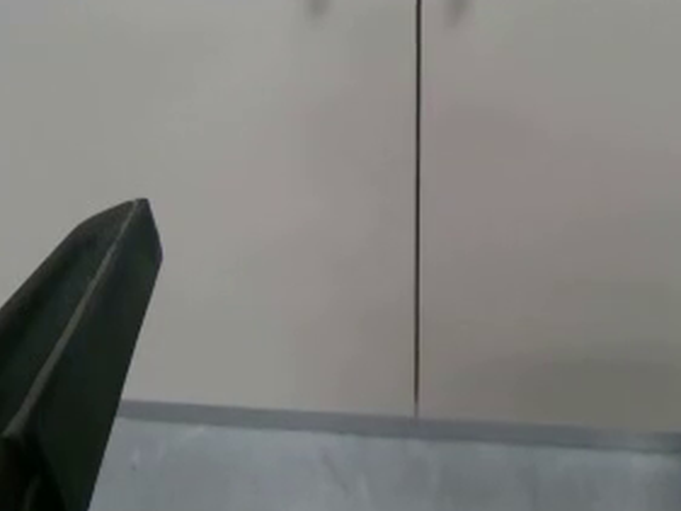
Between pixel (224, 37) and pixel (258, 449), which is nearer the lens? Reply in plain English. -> Pretty sure it's pixel (224, 37).
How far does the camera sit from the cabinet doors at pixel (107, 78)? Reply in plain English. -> It's roughly 48 centimeters from the lens.
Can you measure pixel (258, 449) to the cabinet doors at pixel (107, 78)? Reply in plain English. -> ~43 centimeters
